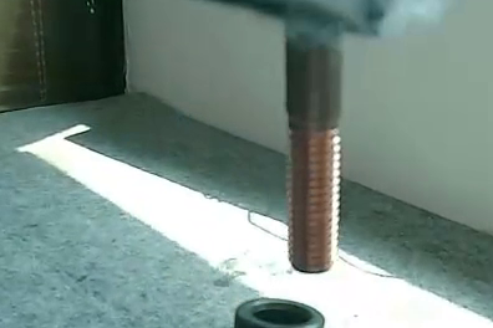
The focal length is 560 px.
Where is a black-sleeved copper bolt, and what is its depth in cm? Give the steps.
Pixel: (311, 60)
Opposite edges: (313, 40), (313, 271)
Apparent size = 271 − 40 = 231 px
Physical size ≈ 4.2 cm
Distance from the camera = focal length × physical size ÷ apparent size = 560 × 4.2 ÷ 231 = 10.2 cm
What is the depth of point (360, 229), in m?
0.488
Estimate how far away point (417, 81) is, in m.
0.504
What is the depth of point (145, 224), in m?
0.457
